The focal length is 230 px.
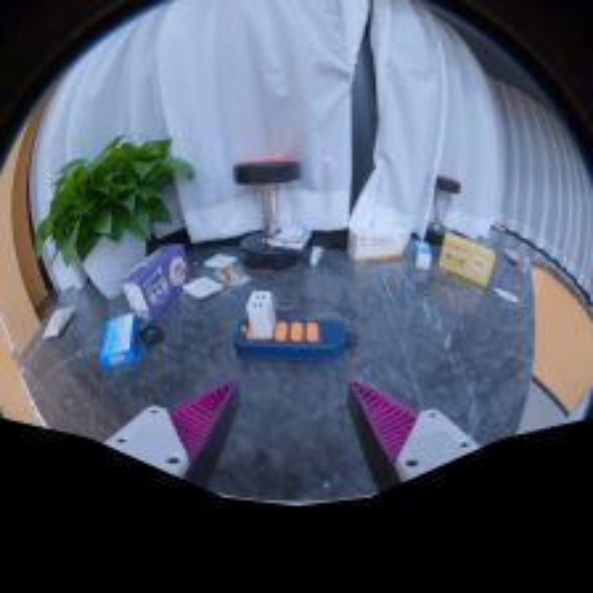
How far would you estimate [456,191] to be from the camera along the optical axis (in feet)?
2.07

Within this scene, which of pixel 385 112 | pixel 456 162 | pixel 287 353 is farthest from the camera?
pixel 456 162

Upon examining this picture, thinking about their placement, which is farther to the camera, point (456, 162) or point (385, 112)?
point (456, 162)

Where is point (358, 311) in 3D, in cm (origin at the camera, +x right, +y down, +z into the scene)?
(12.0, 3.0, 44.0)

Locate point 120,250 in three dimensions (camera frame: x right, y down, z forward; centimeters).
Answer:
(-44.2, -11.4, 44.5)

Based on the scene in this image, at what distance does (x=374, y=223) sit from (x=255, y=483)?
0.67 meters

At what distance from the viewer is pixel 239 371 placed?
32.2cm

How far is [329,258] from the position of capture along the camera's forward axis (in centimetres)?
63.6

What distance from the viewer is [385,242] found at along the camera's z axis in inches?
24.01

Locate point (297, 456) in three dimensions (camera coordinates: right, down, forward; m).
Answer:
(0.001, 0.183, 0.217)

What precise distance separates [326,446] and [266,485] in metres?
0.09

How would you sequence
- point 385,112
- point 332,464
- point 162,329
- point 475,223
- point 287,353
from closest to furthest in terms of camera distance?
point 332,464 < point 287,353 < point 162,329 < point 385,112 < point 475,223

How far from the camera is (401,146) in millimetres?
501

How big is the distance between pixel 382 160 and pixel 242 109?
402 millimetres

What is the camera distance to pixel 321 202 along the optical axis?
1.942 feet

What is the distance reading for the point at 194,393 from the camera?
0.28 metres

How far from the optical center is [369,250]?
1.996 ft

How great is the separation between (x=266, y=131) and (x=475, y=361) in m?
0.69

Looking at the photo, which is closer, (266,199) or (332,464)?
(332,464)

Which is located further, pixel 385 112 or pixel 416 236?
pixel 416 236

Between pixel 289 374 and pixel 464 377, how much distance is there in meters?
0.29

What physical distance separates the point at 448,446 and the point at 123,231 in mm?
562

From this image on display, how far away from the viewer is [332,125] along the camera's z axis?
17.95 inches
